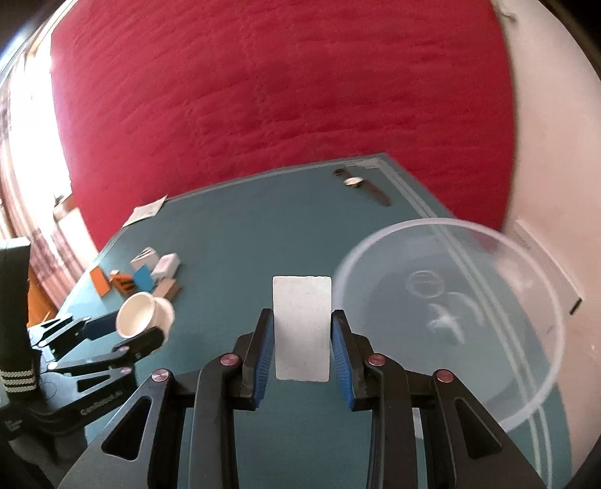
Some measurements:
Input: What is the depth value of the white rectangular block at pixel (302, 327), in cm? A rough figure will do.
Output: 11 cm.
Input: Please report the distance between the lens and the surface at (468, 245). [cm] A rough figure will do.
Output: 22 cm.
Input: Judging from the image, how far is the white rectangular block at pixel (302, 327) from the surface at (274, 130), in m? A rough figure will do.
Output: 0.54 m.
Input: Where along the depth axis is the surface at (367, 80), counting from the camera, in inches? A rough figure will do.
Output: 17 in.
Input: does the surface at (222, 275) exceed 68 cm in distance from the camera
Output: No.
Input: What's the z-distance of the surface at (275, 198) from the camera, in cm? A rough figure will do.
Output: 43 cm.
